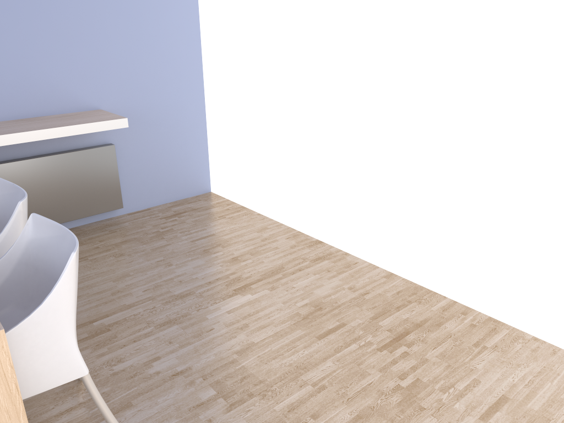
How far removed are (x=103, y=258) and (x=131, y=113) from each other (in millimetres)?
1174

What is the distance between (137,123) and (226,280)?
1.59m

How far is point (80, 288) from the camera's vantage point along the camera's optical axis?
9.27 ft

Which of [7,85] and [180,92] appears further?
[180,92]

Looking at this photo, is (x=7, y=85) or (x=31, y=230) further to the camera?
(x=7, y=85)

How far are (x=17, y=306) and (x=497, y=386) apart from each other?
1929 mm

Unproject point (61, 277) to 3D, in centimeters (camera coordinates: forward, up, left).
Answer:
(146, -20, 66)

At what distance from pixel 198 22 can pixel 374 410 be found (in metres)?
3.17

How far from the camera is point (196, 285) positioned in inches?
112

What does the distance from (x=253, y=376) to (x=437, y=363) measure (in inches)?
32.2

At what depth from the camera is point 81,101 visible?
136 inches

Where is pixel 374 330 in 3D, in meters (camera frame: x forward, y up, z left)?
(2.41, -0.59, -0.46)

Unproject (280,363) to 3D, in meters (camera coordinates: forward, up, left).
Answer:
(2.19, -0.68, 0.01)

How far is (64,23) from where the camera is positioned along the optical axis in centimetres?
325

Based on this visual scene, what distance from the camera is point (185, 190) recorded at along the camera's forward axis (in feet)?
13.8

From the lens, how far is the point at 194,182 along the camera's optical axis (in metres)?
4.25

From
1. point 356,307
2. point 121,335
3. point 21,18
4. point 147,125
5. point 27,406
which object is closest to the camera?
point 27,406

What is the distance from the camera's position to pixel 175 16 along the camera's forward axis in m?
3.73

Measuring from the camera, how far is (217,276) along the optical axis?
2941 millimetres

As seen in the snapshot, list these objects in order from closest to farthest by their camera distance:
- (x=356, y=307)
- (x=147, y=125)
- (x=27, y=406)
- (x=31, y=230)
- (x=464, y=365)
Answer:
(x=31, y=230), (x=27, y=406), (x=464, y=365), (x=356, y=307), (x=147, y=125)

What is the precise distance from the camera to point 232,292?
2.77 metres

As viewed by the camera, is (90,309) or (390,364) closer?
(390,364)

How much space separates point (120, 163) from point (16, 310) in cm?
211
